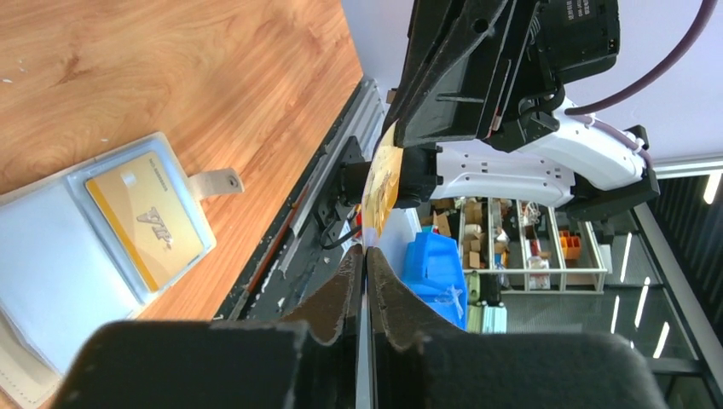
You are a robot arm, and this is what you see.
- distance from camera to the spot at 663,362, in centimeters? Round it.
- 361 cm.
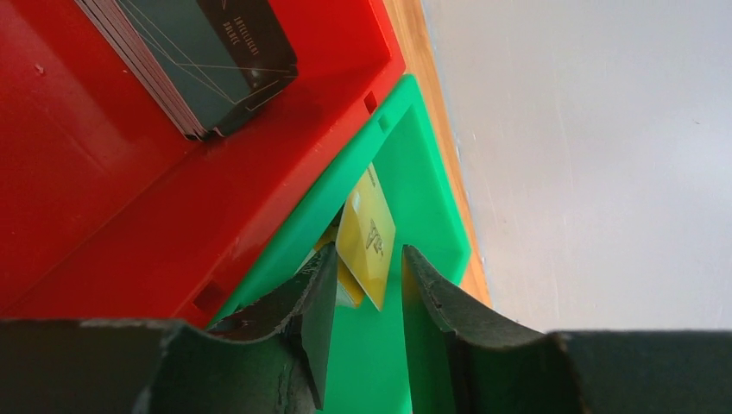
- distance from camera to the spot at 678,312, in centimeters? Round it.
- 39 cm.
